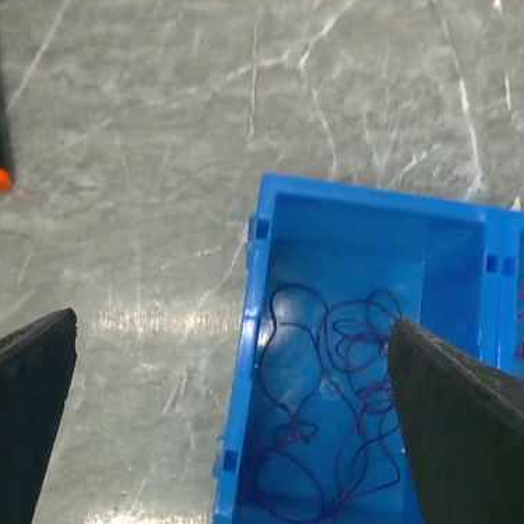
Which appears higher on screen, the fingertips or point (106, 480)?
The fingertips
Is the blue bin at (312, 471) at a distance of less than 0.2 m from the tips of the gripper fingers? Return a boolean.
False
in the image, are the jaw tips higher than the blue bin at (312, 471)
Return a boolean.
True
